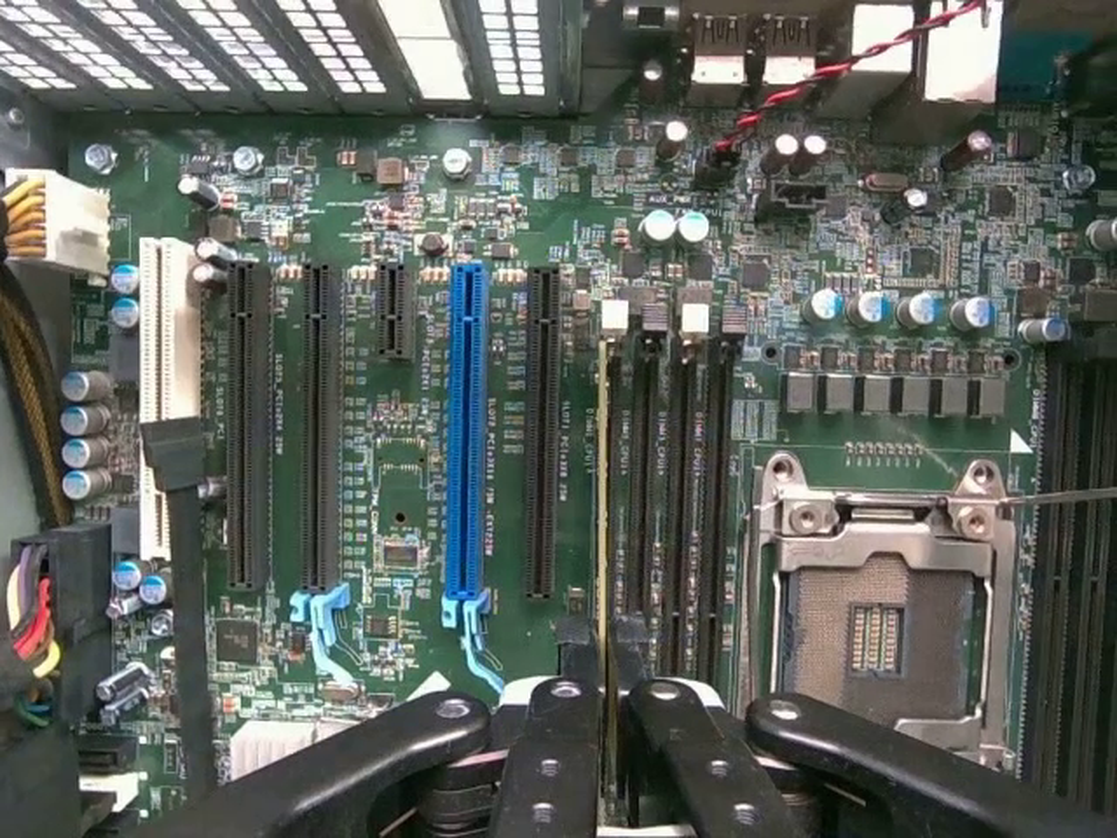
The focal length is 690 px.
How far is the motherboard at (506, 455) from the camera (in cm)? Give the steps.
Physical span ≈ 26.9 cm
Opposite edges: (90, 466), (1041, 442)
Span in pixels = √((1041 − 90)² + (466 − 442)²) = 951 px
Depth = focal length × physical span / span in pixels = 690 × 26.9 / 951 = 19.5 cm
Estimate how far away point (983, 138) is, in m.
0.17
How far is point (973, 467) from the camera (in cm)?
19.1
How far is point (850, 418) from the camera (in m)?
0.19
